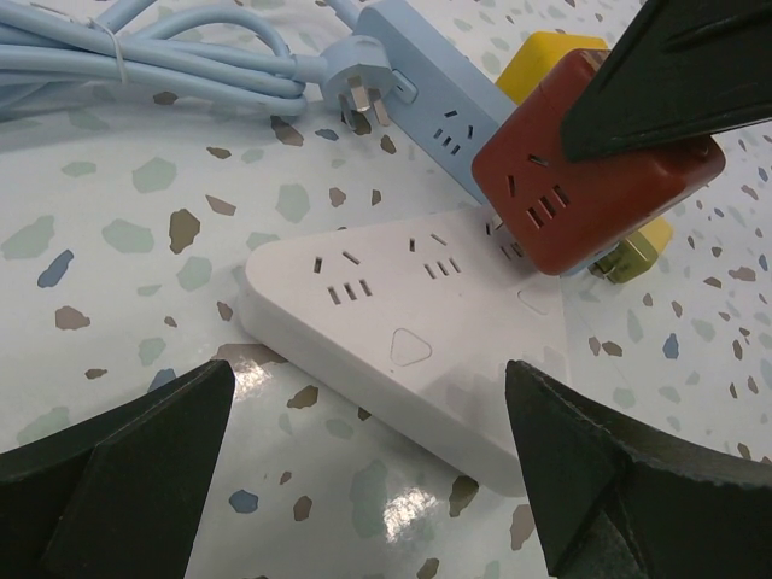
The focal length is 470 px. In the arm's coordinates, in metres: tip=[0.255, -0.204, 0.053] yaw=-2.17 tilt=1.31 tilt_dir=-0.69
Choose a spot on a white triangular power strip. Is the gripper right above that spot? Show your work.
White triangular power strip: at (410, 350)
Going straight down, the gripper lands at: (349, 387)
Gap right in the image ≈ 0.018 m
Gap up in the image ≈ 0.012 m
Image right, in the arm's axes = (cos(yaw), sin(yaw)) = (cos(-2.17), sin(-2.17)) = (-0.564, -0.826)
Image up, in the arm's axes = (-sin(yaw), cos(yaw)) = (0.826, -0.564)
Move = gap right * image right + gap up * image up = 0.018 * (-0.564, -0.826) + 0.012 * (0.826, -0.564) = (0.000, -0.022) m
Goal = tip + move = (0.255, -0.204) + (0.000, -0.022) = (0.255, -0.226) m
Distance to move = sqrt(0.000^2 + (-0.022)^2) = 0.022 m
Lined up (within 0.02 m)? 0.022 >= 0.02, so no
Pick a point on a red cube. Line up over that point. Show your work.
Red cube: at (591, 186)
Going straight down, the gripper lands at: (349, 387)
Gap right in the image ≈ 0.057 m
Gap up in the image ≈ 0.052 m
Image right, in the arm's axes = (cos(yaw), sin(yaw)) = (cos(-2.17), sin(-2.17)) = (-0.564, -0.826)
Image up, in the arm's axes = (-sin(yaw), cos(yaw)) = (0.826, -0.564)
Move = gap right * image right + gap up * image up = 0.057 * (-0.564, -0.826) + 0.052 * (0.826, -0.564) = (0.011, -0.076) m
Goal = tip + move = (0.255, -0.204) + (0.011, -0.076) = (0.266, -0.280) m
Distance to move = sqrt(0.011^2 + (-0.076)^2) = 0.077 m
Lined up to begin with (within 0.02 m)? 0.077 >= 0.02, so no
